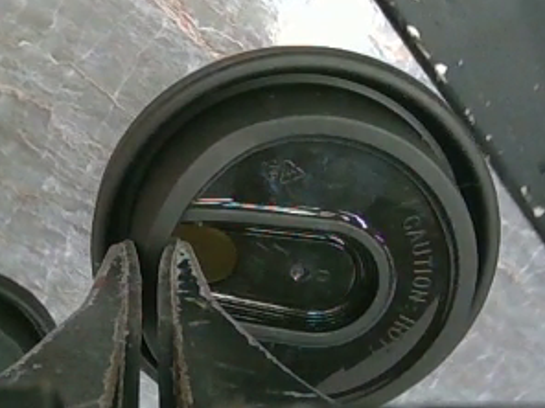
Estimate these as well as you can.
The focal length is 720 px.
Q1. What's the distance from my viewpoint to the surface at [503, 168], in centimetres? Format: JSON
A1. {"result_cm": 30.5}

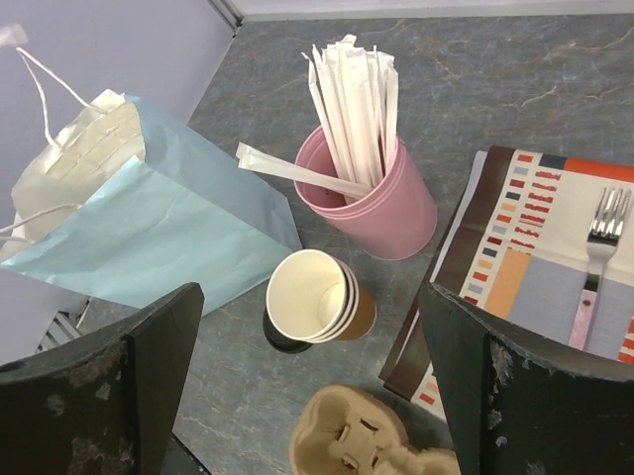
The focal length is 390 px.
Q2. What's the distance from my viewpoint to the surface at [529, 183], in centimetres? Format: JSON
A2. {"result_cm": 41.6}

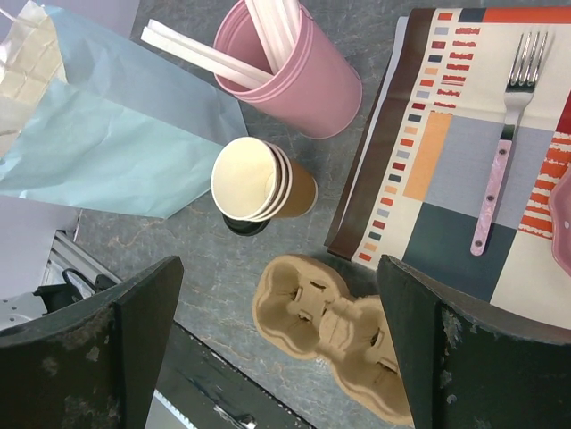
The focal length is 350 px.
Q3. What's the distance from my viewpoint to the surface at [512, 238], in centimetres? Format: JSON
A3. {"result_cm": 33.3}

